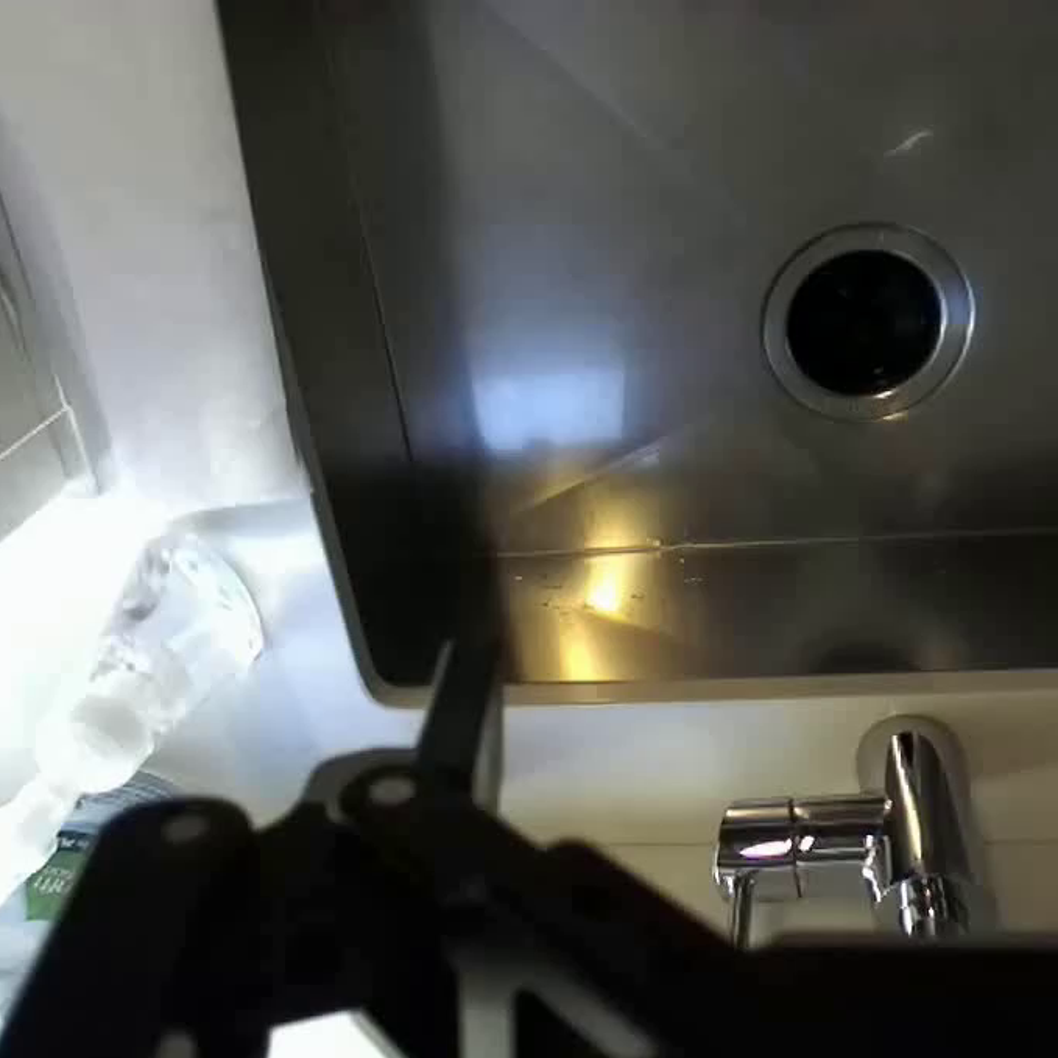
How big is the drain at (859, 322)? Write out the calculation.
Real span ≈ 11.7 cm
Opposite edges: (764, 322), (969, 322)
Span in the image = 969 - 764 = 205 px
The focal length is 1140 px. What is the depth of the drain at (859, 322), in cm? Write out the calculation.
Distance = focal length * real span / span in the image = 1140 * 11.7 / 205 = 65.1 cm
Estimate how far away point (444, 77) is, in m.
0.612
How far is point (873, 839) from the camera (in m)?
0.525
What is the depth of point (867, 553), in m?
0.725
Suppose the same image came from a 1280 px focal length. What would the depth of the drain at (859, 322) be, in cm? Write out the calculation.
Distance = focal length * real span / span in the image = 1280 * 11.7 / 205 = 73.1 cm
